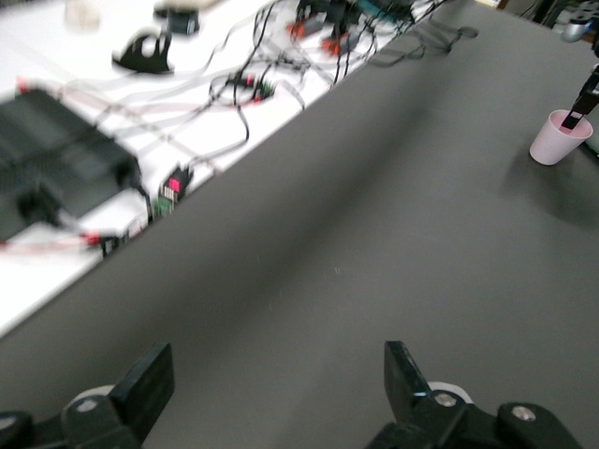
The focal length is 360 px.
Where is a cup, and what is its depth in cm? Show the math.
Location: (556, 140)
Edge pixels: (546, 121), (570, 151)
Apparent size = √((570 − 546)² + (151 − 121)²) = 38 px
Actual size ≈ 7.2 cm
Distance from the camera = focal length × actual size ÷ apparent size = 360 × 7.2 ÷ 38 = 68.2 cm
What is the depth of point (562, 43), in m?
1.087
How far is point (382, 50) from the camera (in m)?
0.906
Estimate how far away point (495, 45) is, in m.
1.020
